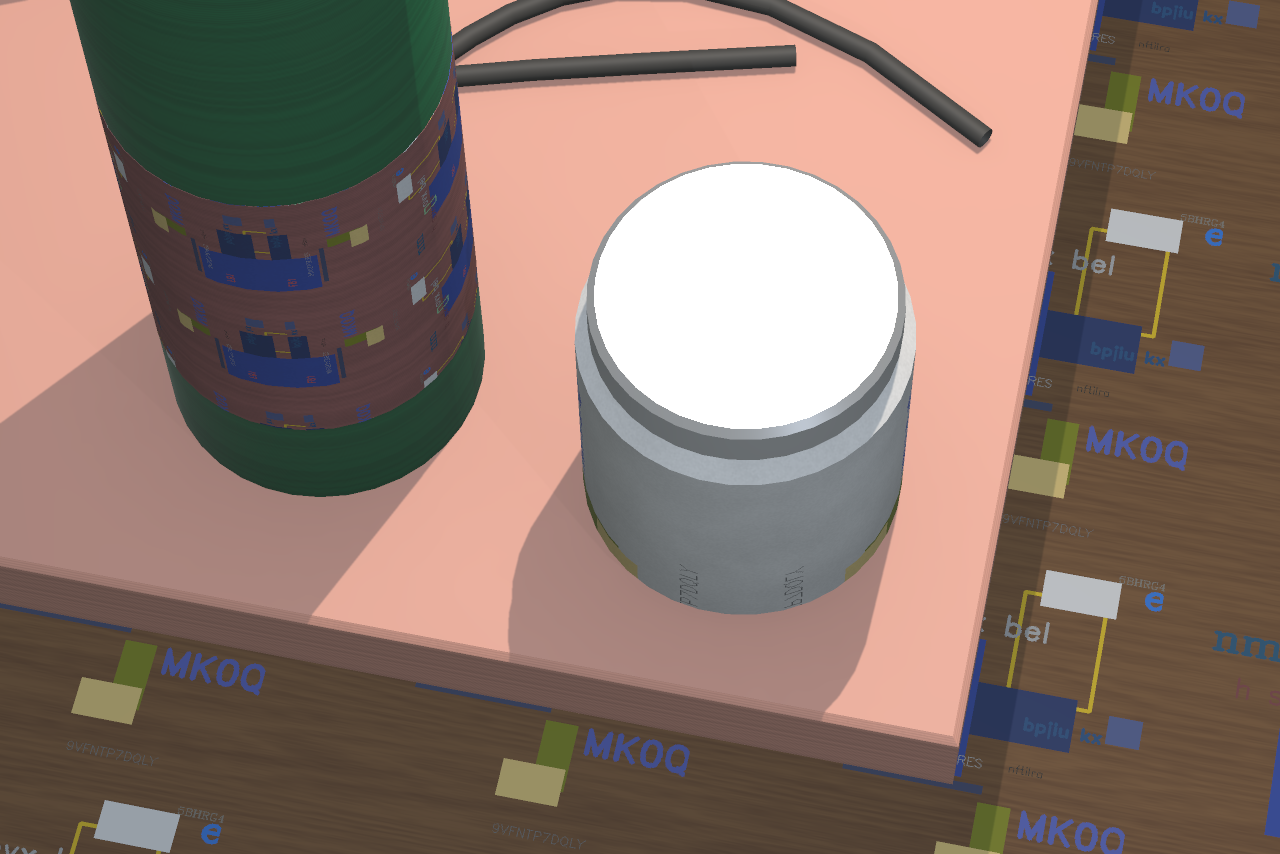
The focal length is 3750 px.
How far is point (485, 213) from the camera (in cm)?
107.0
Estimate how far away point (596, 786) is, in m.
1.731
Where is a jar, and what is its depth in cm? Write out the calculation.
Location: (744, 387)
Edges: (577, 388), (911, 388)
Span in the image = 911 - 577 = 334 px
Actual span ~ 8.4 cm
Distance = focal length * actual span / span in the image = 3750 * 8.4 / 334 = 94.3 cm
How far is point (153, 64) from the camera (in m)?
0.845
